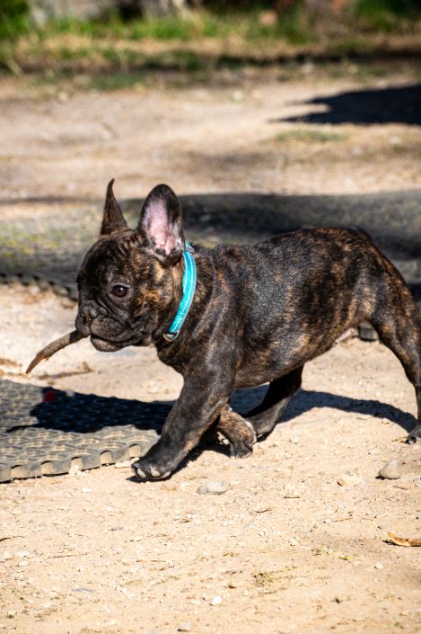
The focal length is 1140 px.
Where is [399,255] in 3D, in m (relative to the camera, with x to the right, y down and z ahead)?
(1.06, -0.34, 6.43)

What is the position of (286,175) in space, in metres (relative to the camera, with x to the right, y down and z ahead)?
(0.57, -1.06, 8.58)

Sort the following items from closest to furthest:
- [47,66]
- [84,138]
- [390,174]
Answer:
[390,174] < [84,138] < [47,66]

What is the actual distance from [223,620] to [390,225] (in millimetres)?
4196

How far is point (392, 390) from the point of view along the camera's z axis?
488cm

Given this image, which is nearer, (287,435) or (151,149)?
(287,435)

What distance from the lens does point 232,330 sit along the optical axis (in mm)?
3989

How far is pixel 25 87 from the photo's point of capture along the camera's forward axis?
11791 millimetres

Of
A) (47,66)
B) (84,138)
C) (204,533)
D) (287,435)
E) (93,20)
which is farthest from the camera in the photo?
(93,20)

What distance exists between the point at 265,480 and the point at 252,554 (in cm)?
58

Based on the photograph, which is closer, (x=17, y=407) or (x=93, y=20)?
(x=17, y=407)

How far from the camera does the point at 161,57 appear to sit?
13210 millimetres

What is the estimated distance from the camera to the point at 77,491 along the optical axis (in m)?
4.06

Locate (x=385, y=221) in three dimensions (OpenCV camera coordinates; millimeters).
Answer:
(1073, -583, 7018)

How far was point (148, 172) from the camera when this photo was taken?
8.80 m

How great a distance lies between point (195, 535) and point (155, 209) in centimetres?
107

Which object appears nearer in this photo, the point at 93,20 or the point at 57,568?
the point at 57,568

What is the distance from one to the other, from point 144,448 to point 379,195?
381cm

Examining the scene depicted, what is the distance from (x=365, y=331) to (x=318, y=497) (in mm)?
1729

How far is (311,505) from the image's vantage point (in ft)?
12.6

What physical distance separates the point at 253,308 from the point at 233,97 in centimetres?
752

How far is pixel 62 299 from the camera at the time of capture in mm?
6111

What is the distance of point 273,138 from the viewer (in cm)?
968
